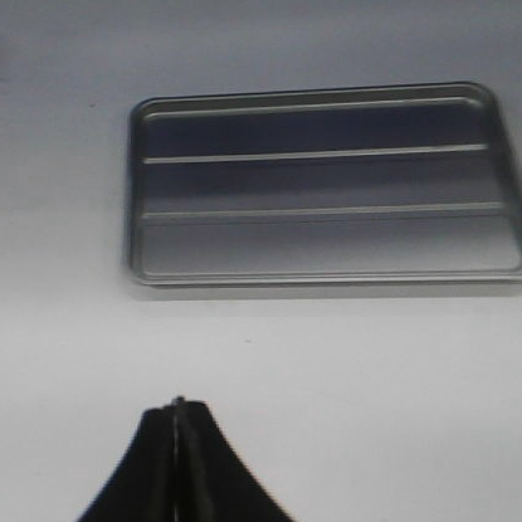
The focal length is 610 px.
(1) How distant is the tray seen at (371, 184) from the gripper fingertips?
Solution: 290 millimeters
